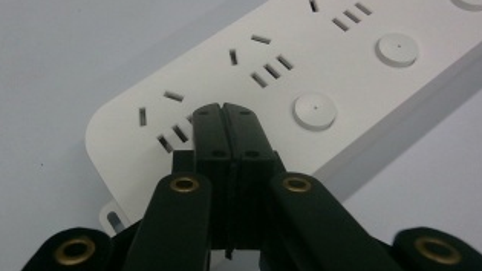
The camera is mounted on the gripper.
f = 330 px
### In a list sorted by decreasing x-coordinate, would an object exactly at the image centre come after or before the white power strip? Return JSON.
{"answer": "after"}

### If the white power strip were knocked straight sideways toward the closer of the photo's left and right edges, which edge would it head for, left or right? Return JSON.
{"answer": "right"}

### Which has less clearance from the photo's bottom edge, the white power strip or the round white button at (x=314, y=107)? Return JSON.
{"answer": "the round white button"}

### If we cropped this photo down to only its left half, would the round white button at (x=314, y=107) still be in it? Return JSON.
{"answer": "no"}

